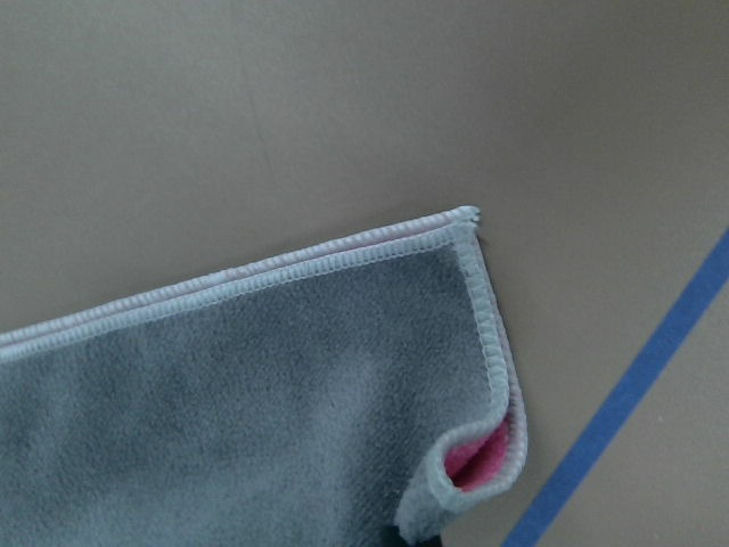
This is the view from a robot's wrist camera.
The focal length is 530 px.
The camera depth at the spot at pixel <275, 143> is 19.5 cm.
Going straight from the spot at pixel <648, 472> to the spot at pixel <23, 27> covers 28.6 cm.
From the viewpoint of this photo, the spot at pixel <71, 451> is 19.2 cm away.
The distance between the lens and the spot at pixel <648, 472> is 18.5 cm.
The real-world distance between the spot at pixel <560, 509> and the spot at pixel <275, 143> is approximately 17.0 cm.
The distance from the camera to the spot at pixel <560, 509> is 19.1 cm.
The depth of the spot at pixel <23, 27> is 20.2 cm.
Measured from the camera, the spot at pixel <316, 347> is 18.6 cm away.
